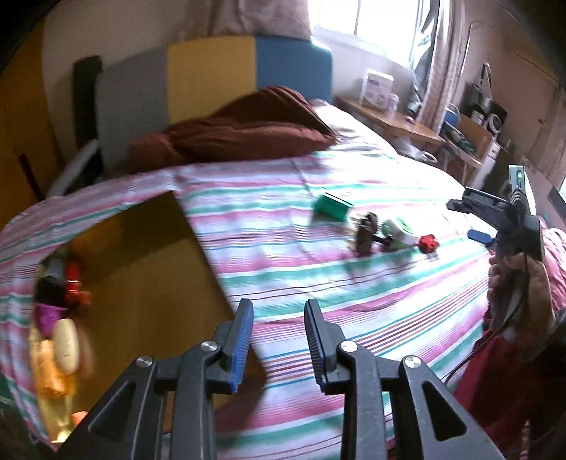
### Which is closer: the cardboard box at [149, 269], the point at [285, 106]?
cardboard box at [149, 269]

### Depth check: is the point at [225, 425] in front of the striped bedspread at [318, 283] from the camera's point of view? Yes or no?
Yes.

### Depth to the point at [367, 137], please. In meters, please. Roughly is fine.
0.61

